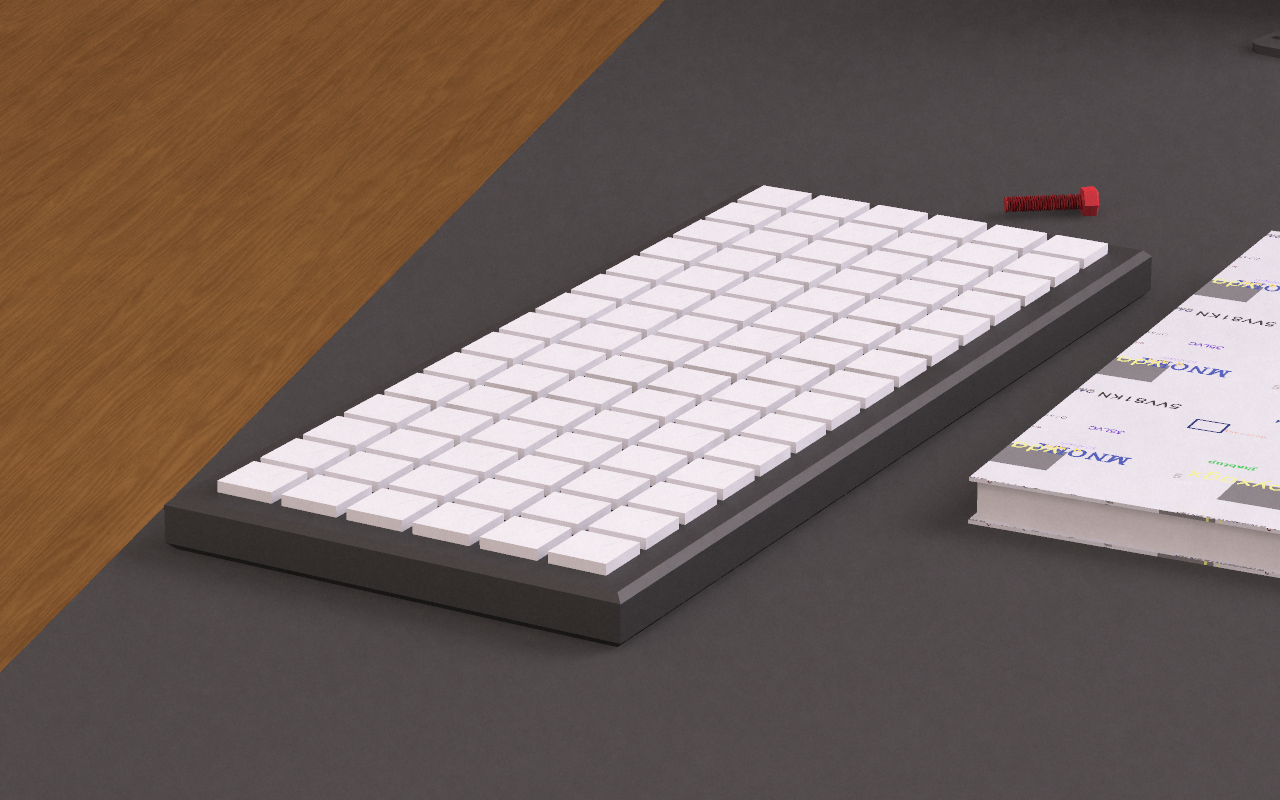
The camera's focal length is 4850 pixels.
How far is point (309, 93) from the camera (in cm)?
418.1
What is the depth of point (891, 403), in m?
1.256
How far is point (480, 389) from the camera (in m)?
1.258
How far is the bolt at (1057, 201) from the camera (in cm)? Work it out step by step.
Actual span ≈ 2.8 cm
Edge pixels: (1003, 201), (1098, 201)
Span in pixels = 1098 − 1003 = 95 px
Distance = focal length × actual span ÷ span in pixels = 4850 × 2.8 ÷ 95 = 142.9 cm
